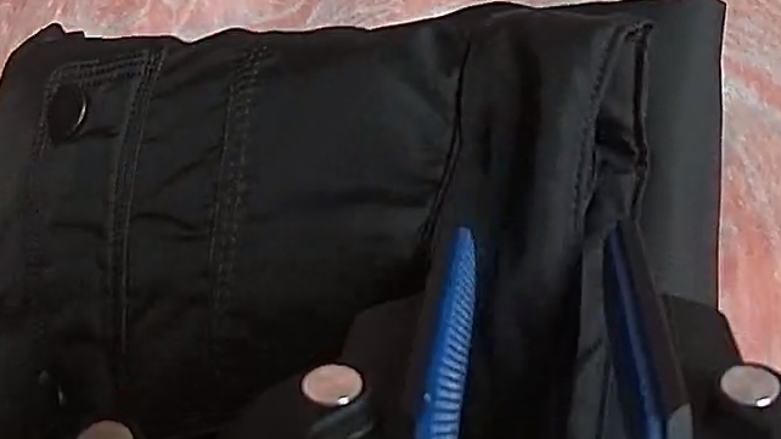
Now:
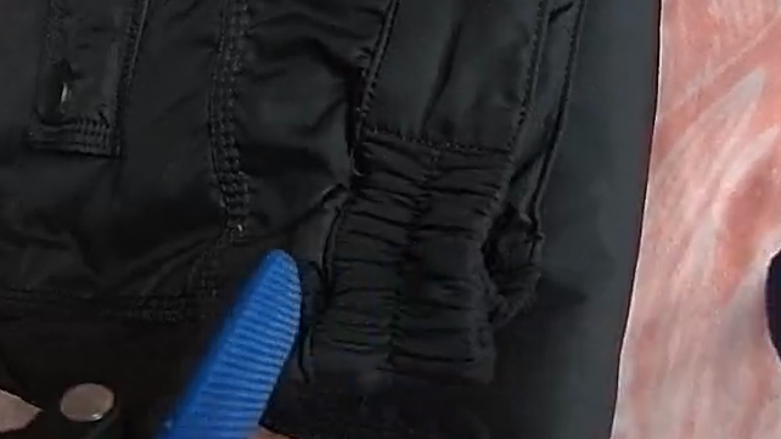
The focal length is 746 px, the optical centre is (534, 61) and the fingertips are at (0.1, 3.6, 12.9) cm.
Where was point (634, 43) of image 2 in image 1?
[683, 340]
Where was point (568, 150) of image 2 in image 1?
out of view
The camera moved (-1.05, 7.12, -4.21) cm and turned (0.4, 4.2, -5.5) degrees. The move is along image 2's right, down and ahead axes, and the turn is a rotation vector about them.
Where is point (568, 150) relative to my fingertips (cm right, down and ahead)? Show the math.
Match in image 1: out of view, so can't triangulate
Depth by eye: about 16.3 cm
Right of the camera = (x - centre x) * depth / focal length = (568 - 534) * 16.3 / 746 = 0.7 cm
Down from the camera = (y - centre y) * depth / focal length = (150 - 61) * 16.3 / 746 = 1.9 cm
Offset = (right, down, depth) - fingertips = (0.7, 1.9, 16.3) - (0.1, 3.6, 12.9) = (0.6, -1.7, 3.4) cm
Would the fingertips close on that exact spot? no
